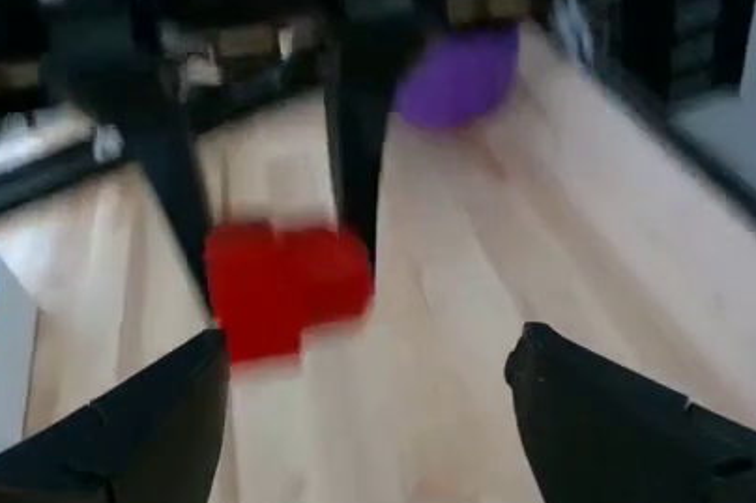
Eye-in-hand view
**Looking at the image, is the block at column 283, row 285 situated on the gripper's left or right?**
Pretty sure it's left.

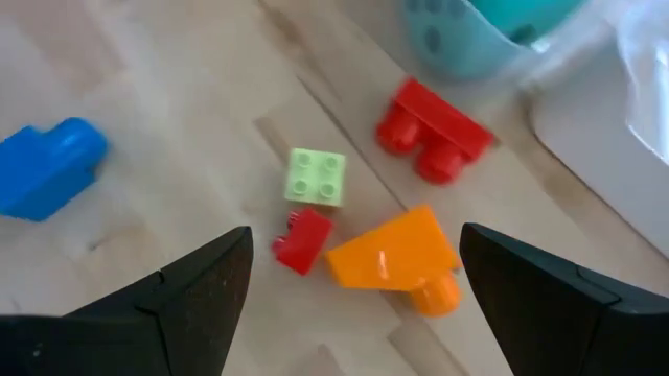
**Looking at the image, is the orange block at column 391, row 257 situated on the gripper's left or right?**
Pretty sure it's right.

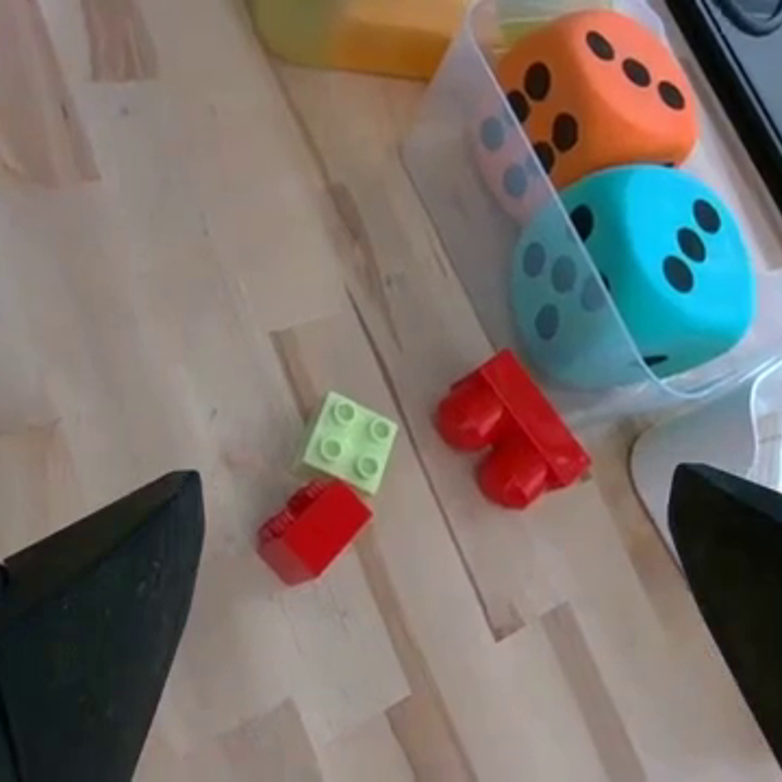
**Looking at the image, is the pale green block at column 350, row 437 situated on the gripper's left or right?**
Pretty sure it's left.

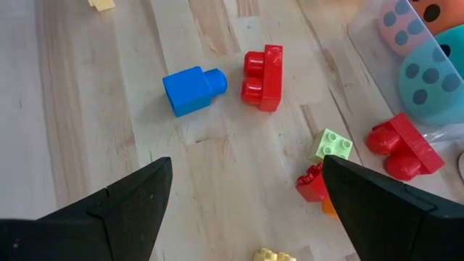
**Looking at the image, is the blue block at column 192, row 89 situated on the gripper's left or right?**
Pretty sure it's left.

